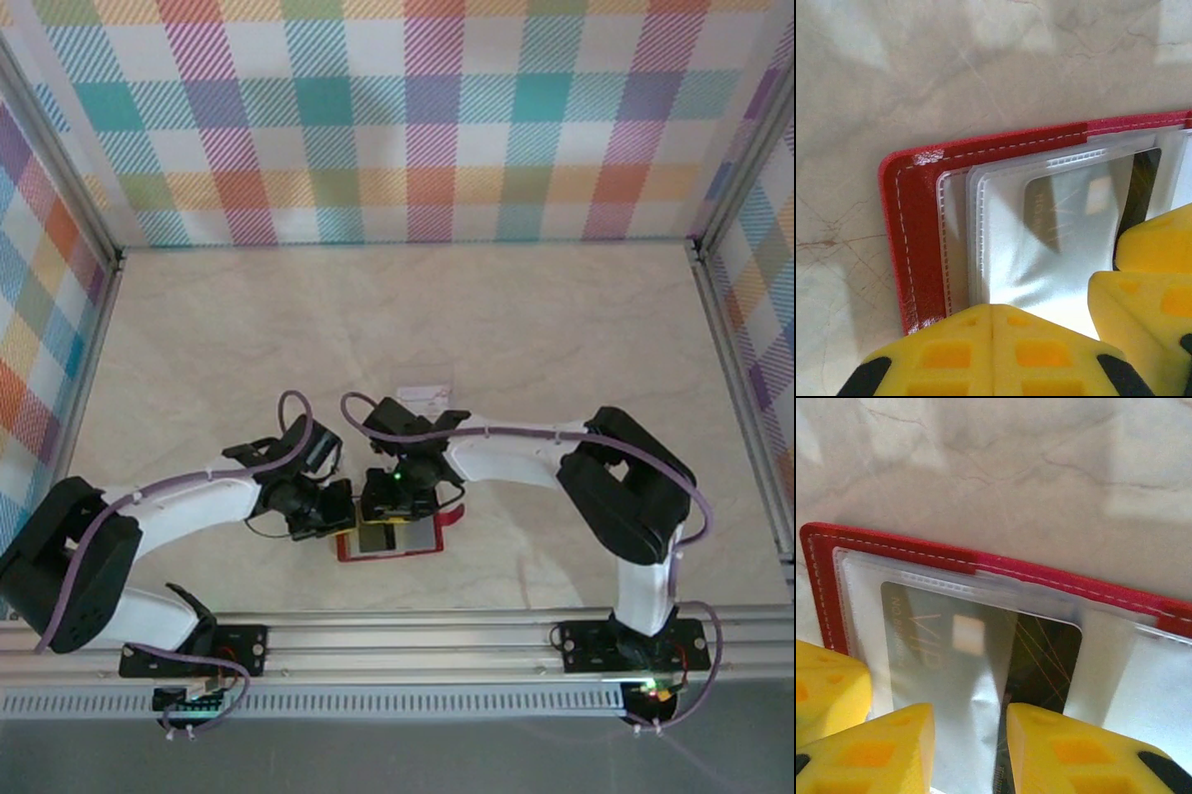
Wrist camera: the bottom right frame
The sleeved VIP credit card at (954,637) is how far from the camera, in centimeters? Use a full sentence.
From the viewpoint of this photo, the sleeved VIP credit card at (954,637) is 9.3 cm away.

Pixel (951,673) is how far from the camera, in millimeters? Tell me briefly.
The camera sees pixel (951,673) at a depth of 99 mm.

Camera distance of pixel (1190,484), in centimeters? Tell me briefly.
Looking through the camera, pixel (1190,484) is about 6.1 cm away.

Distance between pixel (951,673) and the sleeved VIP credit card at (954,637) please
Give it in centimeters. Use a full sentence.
The distance of pixel (951,673) from the sleeved VIP credit card at (954,637) is about 1.4 cm.

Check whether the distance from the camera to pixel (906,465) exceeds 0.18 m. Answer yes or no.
no

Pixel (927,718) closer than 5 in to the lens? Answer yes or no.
yes

